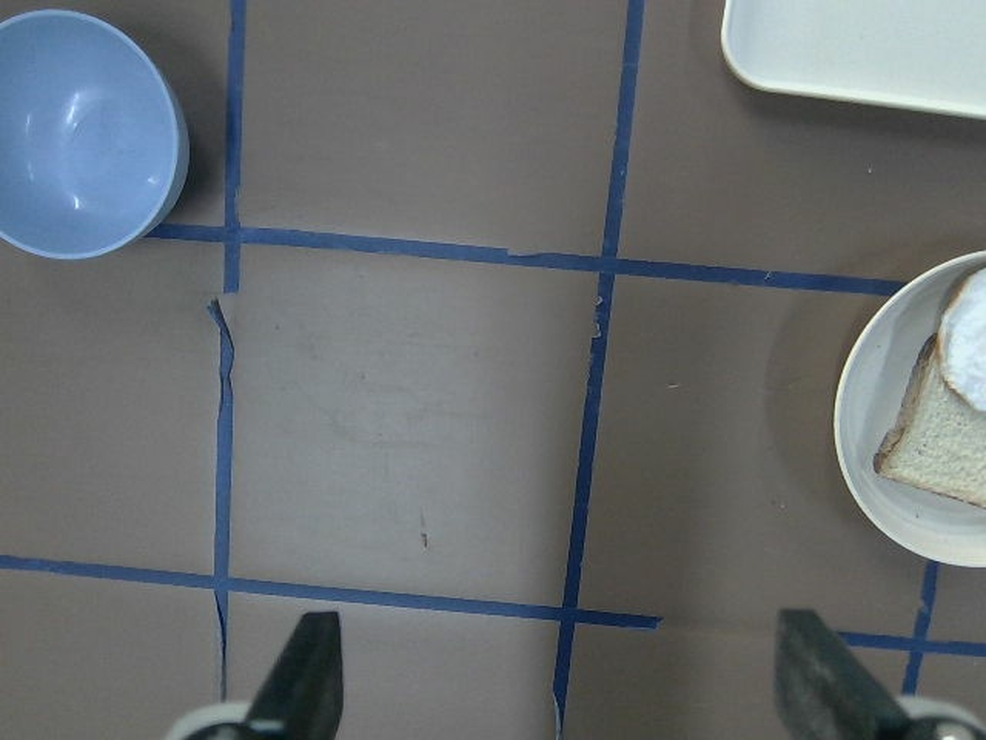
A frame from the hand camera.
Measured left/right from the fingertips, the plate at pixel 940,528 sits 11 inches to the right.
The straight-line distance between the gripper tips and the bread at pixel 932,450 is 15 inches.
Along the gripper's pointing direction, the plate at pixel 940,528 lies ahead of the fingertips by 12 inches.
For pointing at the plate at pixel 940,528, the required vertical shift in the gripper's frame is down.
